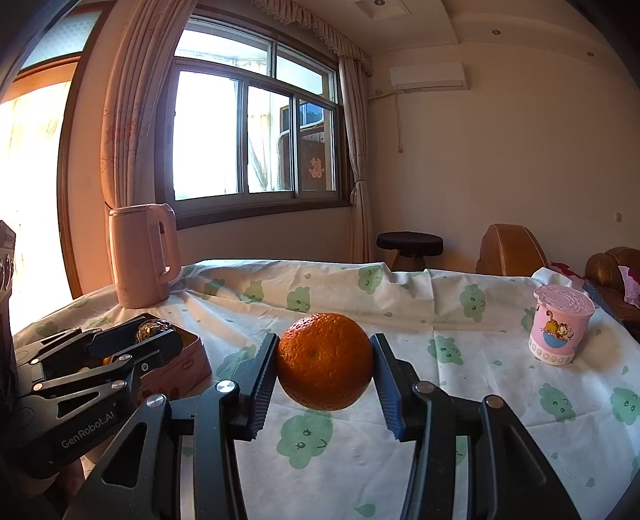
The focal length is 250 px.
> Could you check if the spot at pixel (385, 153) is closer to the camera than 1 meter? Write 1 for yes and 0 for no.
0
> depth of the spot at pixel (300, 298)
about 0.410 meters
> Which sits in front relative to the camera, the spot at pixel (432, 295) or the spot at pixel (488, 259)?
the spot at pixel (432, 295)
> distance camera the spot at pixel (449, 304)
about 0.338 meters
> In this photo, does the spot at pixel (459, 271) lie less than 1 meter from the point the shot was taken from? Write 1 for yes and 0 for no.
0
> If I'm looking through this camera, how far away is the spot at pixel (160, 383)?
about 0.187 meters
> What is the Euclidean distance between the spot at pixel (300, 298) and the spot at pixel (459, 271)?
about 2.248 meters
